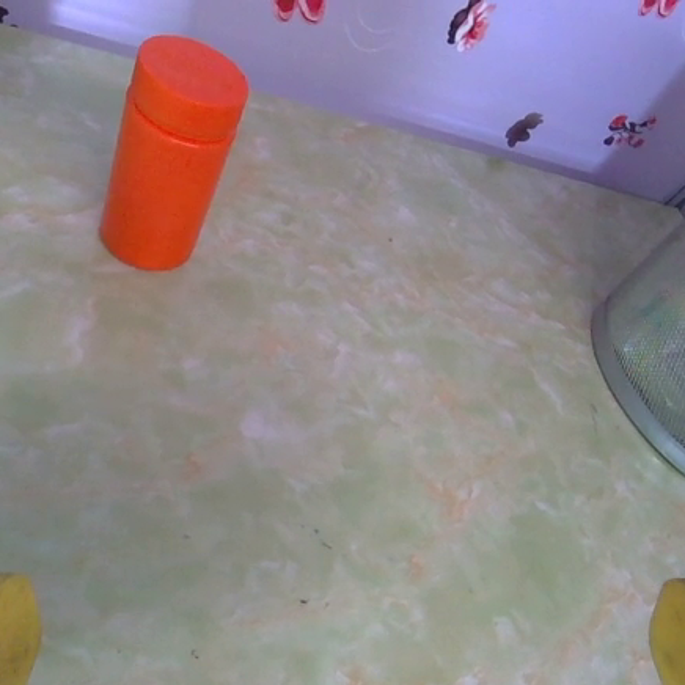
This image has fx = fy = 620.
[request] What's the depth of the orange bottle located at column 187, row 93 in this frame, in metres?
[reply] 0.265
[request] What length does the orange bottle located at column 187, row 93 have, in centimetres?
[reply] 11.7
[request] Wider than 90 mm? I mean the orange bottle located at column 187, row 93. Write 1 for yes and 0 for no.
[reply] 0
